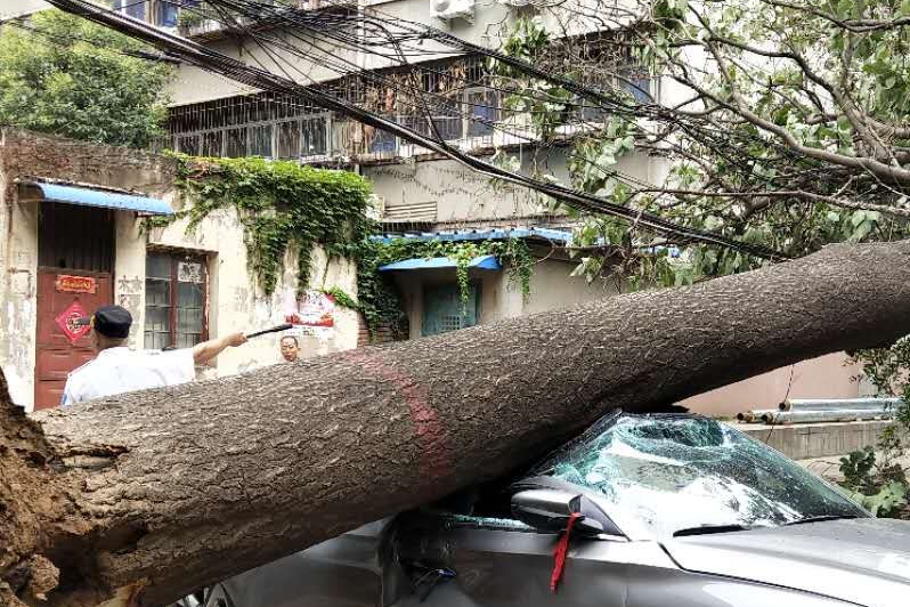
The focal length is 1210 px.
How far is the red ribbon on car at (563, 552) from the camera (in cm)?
463.7
